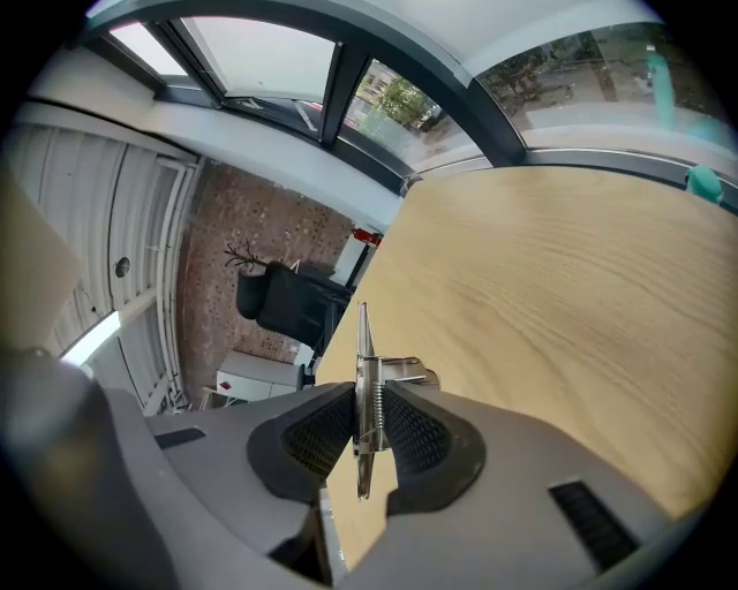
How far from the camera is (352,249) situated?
251.8 cm

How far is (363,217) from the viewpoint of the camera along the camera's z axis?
5.056ft

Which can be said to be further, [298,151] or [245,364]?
[245,364]

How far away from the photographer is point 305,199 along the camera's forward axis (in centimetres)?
205.9

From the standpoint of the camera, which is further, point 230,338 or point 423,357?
point 230,338

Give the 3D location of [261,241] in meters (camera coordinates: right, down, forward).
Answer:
(-1.493, -0.761, 2.087)

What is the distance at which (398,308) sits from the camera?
273 mm

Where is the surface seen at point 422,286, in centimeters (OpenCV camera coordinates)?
(7.2, -1.6, 24.0)

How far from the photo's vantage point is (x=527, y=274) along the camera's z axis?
0.12 meters

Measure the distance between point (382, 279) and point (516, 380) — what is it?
0.28 metres

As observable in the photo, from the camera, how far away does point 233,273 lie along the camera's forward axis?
83.27 inches

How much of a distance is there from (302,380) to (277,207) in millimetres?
2123

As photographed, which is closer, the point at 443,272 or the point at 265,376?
the point at 443,272

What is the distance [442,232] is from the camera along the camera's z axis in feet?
0.77

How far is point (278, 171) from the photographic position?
3.407 feet

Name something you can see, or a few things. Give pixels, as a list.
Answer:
- clip (364, 385)
- table (555, 288)

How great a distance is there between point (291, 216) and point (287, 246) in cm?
41.0

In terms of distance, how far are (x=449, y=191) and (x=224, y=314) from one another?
10.509ft
